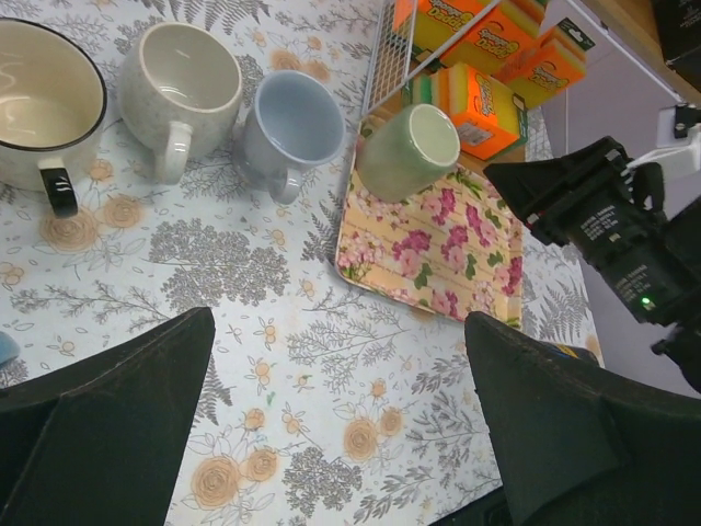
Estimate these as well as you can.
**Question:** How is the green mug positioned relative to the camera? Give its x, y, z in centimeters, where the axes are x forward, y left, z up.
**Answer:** [43.6, -6.9, 11.6]

